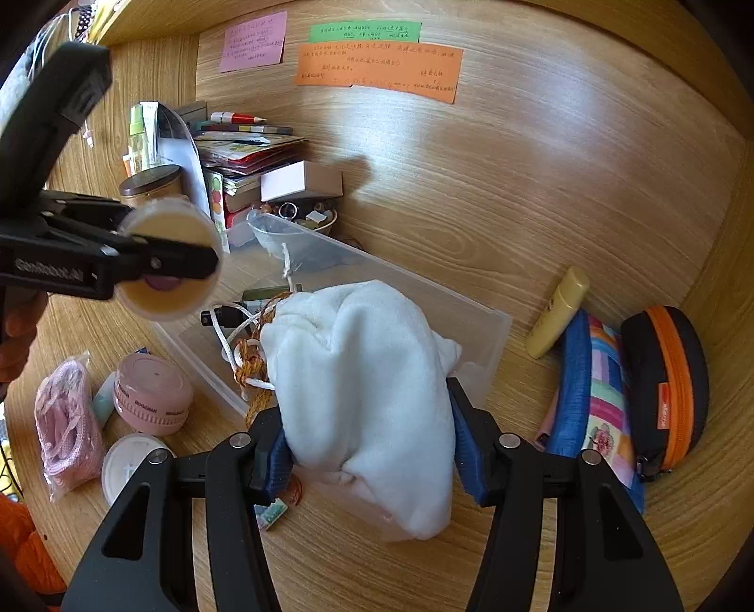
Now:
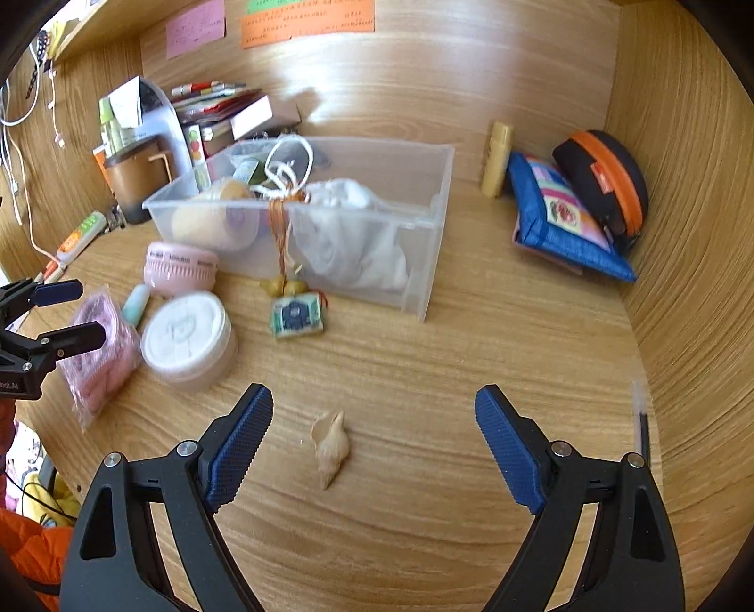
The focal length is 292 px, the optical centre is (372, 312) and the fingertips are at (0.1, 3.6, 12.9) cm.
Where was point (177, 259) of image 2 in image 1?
[143, 407]
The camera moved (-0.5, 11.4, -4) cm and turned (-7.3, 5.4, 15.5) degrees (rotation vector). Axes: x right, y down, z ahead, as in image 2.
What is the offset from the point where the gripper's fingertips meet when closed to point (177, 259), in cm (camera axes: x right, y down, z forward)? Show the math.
Match in image 1: (143, 407)
Lens distortion: too large to triangulate
Depth by eye ≈ 16.4 cm
Right of the camera ≈ -13.3 cm
Down from the camera ≈ -3.6 cm
Offset = (right, down, depth) - fingertips = (-13.3, -3.6, 16.4) - (0.1, 3.6, 12.9) = (-13.4, -7.2, 3.5) cm
Would closing now pinch that exact spot? no
